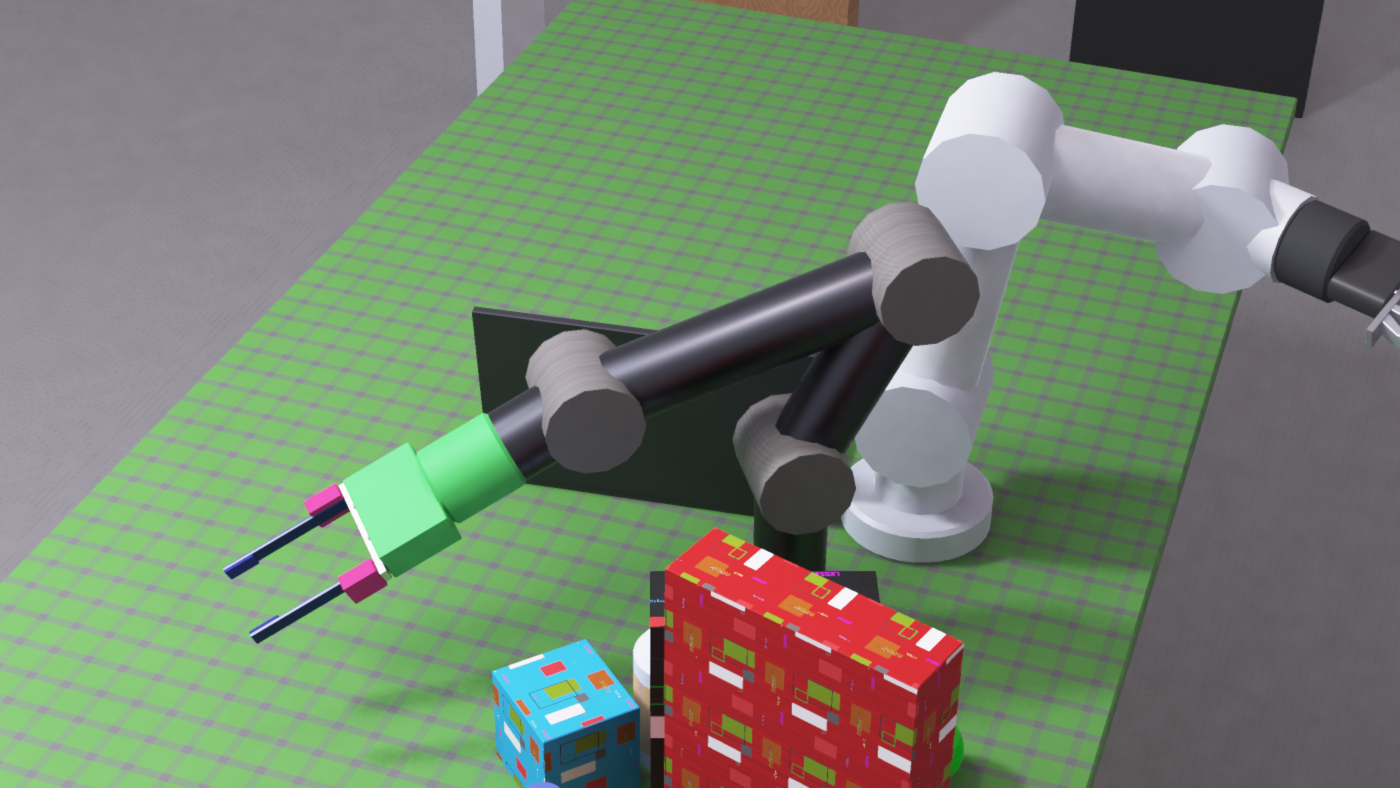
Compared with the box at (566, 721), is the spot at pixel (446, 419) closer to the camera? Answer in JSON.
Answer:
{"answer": false}
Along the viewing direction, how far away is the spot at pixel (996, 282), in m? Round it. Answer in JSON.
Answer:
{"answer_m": 1.8}
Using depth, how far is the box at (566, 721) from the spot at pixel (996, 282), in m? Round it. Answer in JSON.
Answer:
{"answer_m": 0.5}
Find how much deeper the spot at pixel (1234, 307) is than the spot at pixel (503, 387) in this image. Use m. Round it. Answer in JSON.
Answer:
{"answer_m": 0.3}
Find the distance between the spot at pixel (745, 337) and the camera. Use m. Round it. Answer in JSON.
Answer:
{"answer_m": 1.7}
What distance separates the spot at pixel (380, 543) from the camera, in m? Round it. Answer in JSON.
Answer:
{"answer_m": 1.7}
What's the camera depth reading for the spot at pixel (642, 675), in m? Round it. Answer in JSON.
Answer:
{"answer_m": 1.7}
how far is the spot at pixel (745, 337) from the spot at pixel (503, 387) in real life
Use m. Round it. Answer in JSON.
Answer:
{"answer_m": 0.4}
